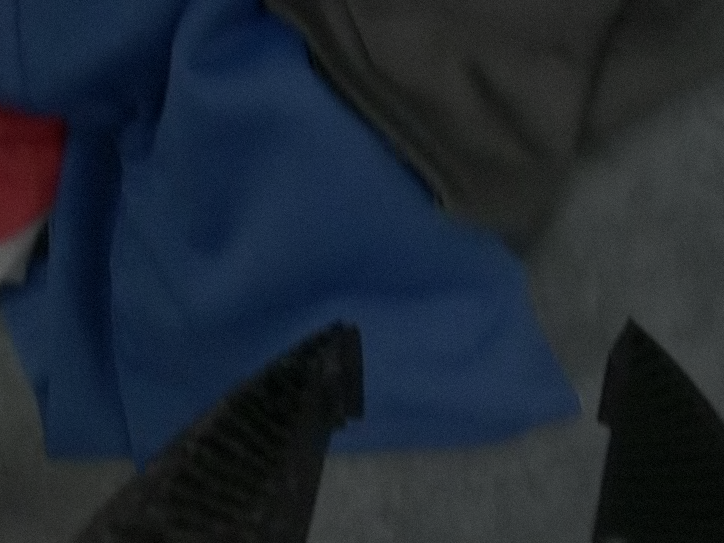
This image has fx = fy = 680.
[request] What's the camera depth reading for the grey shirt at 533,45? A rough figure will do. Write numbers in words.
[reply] Eight inches
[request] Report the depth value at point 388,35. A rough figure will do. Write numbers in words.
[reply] Eight inches
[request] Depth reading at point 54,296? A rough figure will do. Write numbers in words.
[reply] Nine inches
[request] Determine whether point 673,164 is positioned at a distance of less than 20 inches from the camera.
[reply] Yes
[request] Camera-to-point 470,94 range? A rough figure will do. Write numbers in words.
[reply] Eight inches
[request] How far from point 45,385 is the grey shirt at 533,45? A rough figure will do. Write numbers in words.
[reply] Eight inches
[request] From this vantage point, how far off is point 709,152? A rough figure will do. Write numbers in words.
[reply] Eight inches
